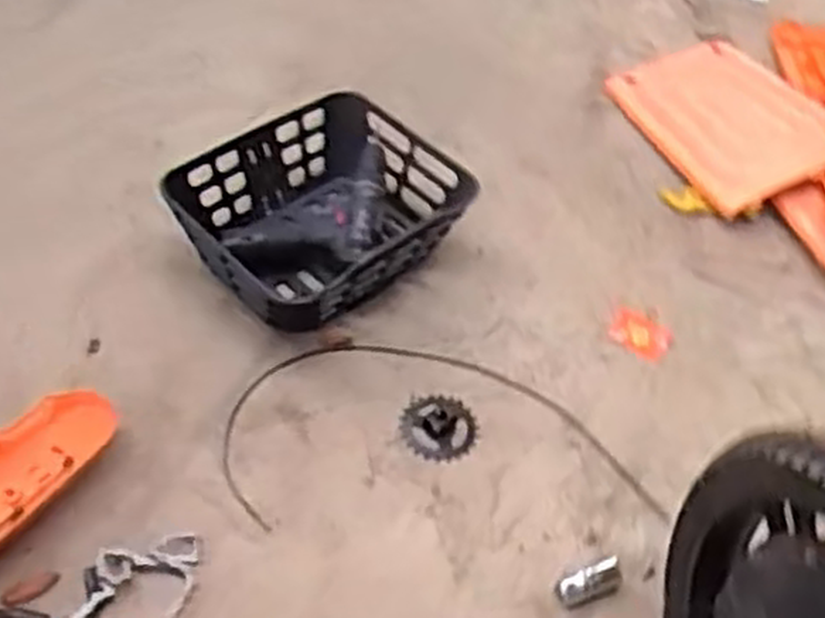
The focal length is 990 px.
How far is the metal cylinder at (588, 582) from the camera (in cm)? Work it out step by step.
Opposite edges: (556, 598), (620, 570)
Actual span ≈ 6.9 cm
Apparent span = sqrt((620 - 556)^2 + (598 - 570)^2) = 70 px
Distance = focal length * actual span / apparent span = 990 * 6.9 / 70 = 97.6 cm
